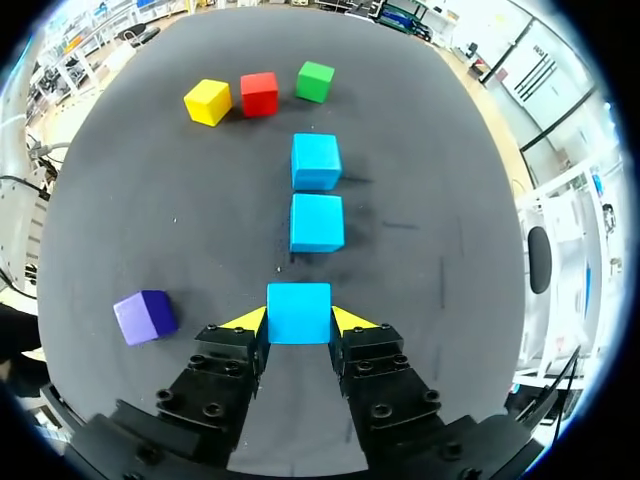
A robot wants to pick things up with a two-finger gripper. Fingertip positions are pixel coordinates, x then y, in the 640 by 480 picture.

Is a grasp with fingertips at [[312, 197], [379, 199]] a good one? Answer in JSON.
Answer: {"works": false, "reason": "finger_hits_object"}

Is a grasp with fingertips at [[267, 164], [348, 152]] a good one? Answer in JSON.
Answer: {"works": true}

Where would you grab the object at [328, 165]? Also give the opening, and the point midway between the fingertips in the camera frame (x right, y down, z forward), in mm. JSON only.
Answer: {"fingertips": [[276, 169], [345, 168]], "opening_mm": 53, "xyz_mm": [4, -48, 153]}

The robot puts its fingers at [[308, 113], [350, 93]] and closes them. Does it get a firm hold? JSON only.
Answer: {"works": false, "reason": "slips"}

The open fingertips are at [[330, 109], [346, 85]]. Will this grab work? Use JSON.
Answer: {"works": false, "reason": "slips"}

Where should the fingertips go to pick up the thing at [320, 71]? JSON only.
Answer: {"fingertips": [[288, 81], [338, 94]]}

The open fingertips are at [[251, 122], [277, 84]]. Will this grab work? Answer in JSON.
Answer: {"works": true}

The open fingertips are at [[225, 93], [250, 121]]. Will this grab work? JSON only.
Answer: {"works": false, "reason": "slips"}

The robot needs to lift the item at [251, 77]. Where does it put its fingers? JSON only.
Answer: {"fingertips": [[238, 87], [266, 121]]}

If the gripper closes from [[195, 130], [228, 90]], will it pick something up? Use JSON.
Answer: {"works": true}

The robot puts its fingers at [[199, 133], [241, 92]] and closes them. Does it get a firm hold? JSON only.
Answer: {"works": false, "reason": "blocked"}

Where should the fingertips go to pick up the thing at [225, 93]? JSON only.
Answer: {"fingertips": [[183, 136], [233, 85]]}

